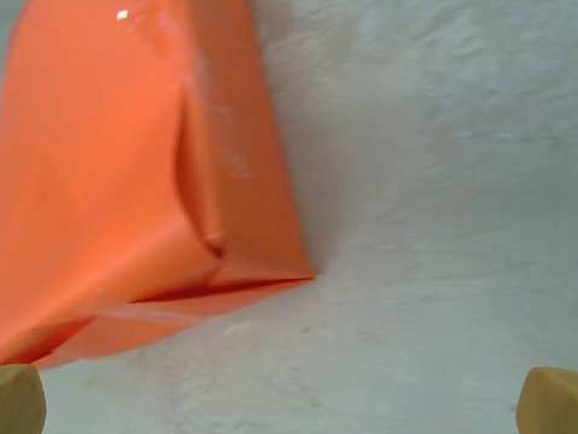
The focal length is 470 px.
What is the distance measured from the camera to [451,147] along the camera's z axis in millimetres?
200

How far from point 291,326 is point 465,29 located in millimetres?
155

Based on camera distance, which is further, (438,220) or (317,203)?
(317,203)

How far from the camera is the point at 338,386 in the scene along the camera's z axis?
0.642ft

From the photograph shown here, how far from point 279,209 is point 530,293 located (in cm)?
10.4

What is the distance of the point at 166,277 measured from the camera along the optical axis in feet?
0.565

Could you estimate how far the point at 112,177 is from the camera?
190 mm

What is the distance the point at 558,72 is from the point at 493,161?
0.138 feet

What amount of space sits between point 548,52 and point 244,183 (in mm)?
133

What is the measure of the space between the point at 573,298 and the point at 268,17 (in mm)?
221

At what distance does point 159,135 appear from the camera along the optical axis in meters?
0.181

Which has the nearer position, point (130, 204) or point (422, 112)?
point (130, 204)

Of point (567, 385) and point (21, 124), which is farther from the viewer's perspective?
point (21, 124)

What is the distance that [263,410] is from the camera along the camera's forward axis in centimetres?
21.0

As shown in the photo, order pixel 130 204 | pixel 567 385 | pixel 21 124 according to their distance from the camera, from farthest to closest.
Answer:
pixel 21 124 → pixel 130 204 → pixel 567 385

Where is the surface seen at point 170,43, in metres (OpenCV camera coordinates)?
(-0.050, -0.073, 0.197)

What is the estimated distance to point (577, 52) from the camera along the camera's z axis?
0.606 feet

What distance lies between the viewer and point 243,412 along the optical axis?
215 millimetres

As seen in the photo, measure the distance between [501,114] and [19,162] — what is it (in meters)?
0.232

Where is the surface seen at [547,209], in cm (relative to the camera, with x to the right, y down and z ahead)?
(9.4, -0.3, 17.4)

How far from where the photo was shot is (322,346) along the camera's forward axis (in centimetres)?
20.4

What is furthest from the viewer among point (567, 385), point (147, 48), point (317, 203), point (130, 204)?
point (317, 203)

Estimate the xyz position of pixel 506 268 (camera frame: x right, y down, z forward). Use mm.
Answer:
(80, 19, 175)
